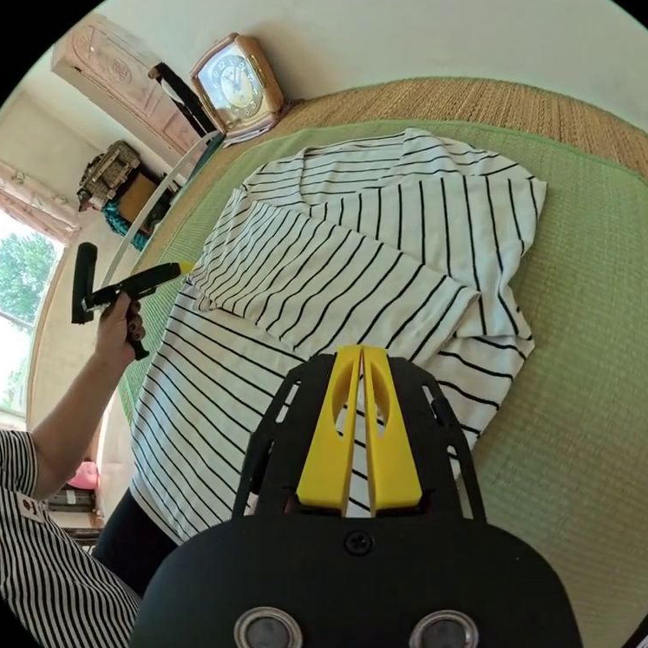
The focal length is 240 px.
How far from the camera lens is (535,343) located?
14.3cm

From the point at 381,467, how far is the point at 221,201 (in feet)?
2.10

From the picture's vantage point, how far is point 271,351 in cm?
25.8

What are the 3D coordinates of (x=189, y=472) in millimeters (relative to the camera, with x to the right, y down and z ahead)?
(-190, 190, 263)

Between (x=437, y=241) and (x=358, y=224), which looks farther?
(x=358, y=224)

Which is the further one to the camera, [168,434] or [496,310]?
[168,434]

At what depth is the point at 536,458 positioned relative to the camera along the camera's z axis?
0.367ft

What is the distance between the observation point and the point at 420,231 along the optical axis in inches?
8.83

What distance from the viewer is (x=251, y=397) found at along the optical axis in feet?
0.82

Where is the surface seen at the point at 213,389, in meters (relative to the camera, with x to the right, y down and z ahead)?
(-0.141, 0.079, 0.285)

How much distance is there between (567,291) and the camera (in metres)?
0.14

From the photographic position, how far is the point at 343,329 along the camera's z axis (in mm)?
221

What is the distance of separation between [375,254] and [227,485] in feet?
0.98

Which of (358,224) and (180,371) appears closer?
(358,224)

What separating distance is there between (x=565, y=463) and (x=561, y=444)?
0.02 metres

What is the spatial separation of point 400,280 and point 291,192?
26.5 cm

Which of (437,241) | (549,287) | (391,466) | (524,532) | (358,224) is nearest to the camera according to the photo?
(391,466)

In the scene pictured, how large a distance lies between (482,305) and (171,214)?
0.99 m

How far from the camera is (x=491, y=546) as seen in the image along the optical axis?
0.03 meters

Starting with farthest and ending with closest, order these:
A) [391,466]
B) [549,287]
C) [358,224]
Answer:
1. [358,224]
2. [549,287]
3. [391,466]

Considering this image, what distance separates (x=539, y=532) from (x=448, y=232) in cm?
27.4

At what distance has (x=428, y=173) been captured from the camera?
24.5 cm

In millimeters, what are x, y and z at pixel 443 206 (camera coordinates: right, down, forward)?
(120, -127, 221)
